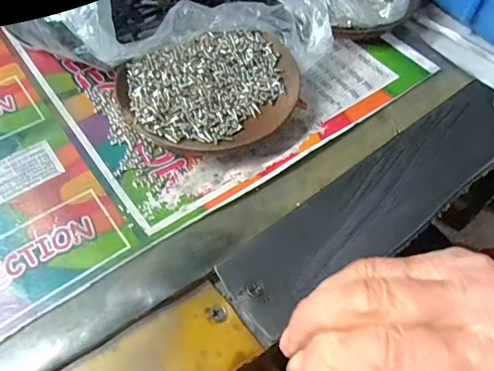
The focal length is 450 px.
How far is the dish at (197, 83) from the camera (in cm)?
28.6
